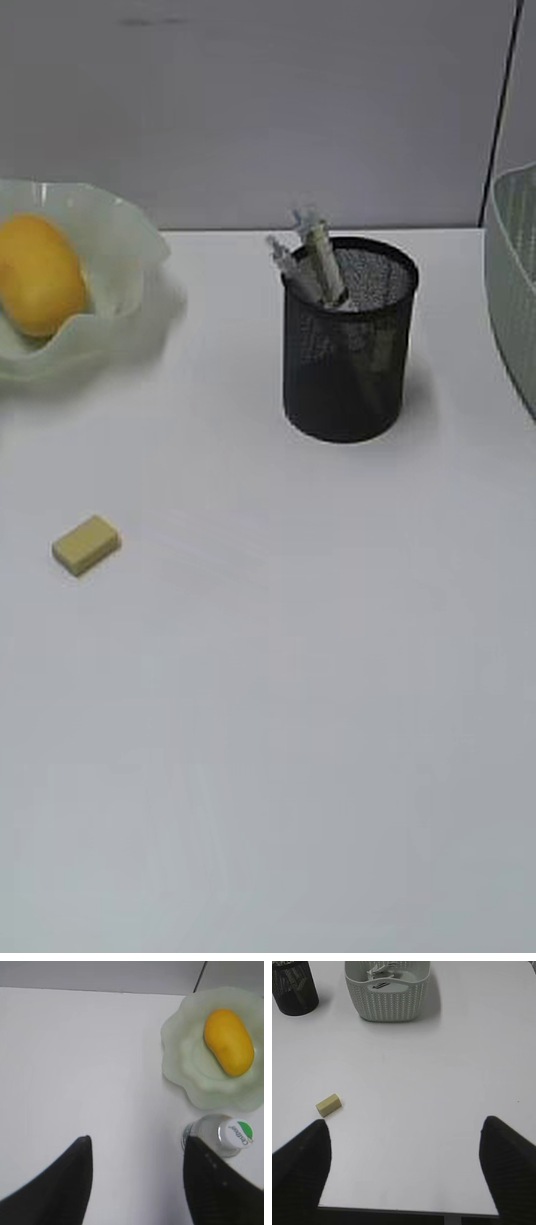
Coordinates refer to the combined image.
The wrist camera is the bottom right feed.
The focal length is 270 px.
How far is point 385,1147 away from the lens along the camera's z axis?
1.161ft

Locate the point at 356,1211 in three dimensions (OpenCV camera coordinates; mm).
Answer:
(-54, 135, 317)

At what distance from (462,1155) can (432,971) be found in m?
0.440

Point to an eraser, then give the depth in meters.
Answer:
(328,1105), 0.367 meters

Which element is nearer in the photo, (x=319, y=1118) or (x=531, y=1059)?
(x=319, y=1118)

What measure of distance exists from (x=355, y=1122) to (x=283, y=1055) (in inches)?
7.17

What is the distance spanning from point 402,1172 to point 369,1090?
0.134m

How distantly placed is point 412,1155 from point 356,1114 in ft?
0.322

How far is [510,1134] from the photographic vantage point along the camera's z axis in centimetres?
10.1

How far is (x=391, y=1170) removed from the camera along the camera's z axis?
337mm

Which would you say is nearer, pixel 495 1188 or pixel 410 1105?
pixel 495 1188

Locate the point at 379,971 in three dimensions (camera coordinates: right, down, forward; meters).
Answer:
(-0.051, -0.254, 0.561)

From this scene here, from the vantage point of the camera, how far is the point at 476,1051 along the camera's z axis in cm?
45.6

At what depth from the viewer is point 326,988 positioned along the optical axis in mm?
564

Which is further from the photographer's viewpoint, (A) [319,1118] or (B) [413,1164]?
(A) [319,1118]

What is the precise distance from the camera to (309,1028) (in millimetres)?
489

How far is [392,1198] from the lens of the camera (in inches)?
12.53

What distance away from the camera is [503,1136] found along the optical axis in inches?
3.87
